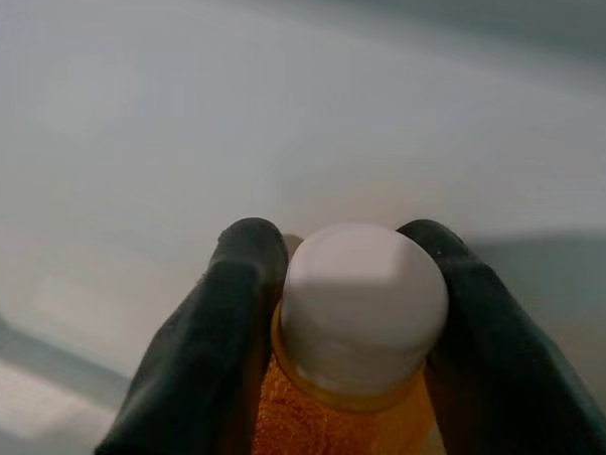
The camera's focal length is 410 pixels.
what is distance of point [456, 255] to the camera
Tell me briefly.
7.7 centimeters from the camera.
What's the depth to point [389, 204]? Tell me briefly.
Depth: 9.7 centimeters.
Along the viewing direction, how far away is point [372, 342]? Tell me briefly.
6.4 centimeters or so.
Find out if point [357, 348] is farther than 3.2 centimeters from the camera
Yes.
